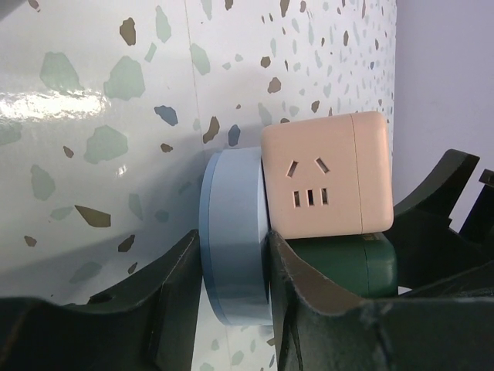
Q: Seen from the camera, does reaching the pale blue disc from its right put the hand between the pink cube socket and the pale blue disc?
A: yes
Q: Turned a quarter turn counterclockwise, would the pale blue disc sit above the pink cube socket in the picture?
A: no
